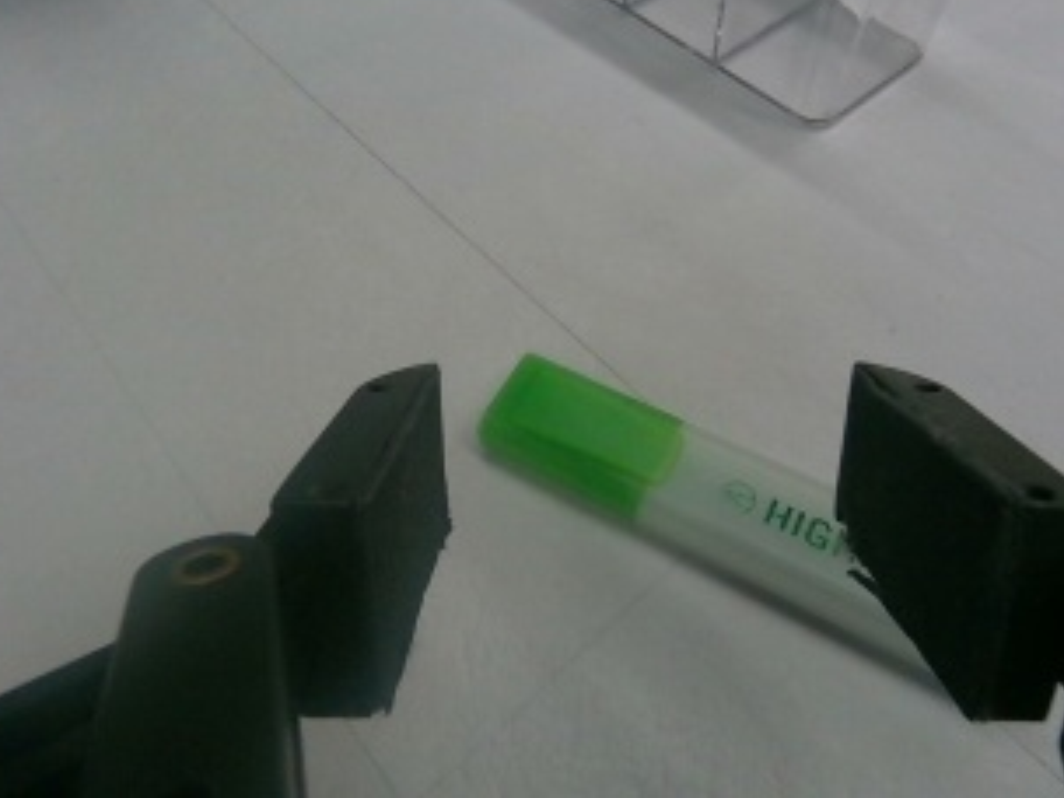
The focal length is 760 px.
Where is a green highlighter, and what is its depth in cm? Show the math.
Location: (705, 495)
Edge pixels: (693, 555), (744, 451)
Span in pixels = √((744 - 693)² + (555 - 451)²) = 116 px
Actual span ≈ 2.4 cm
Depth = focal length × actual span / span in pixels = 760 × 2.4 / 116 = 15.7 cm
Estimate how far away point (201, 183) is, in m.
0.223
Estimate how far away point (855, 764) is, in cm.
14.0
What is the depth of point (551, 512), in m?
0.167
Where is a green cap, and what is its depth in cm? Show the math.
Location: (565, 428)
Edge pixels: (498, 394), (665, 474)
Span in pixels = √((665 - 498)² + (474 - 394)²) = 185 px
Actual span ≈ 4.0 cm
Depth = focal length × actual span / span in pixels = 760 × 4.0 / 185 = 16.4 cm
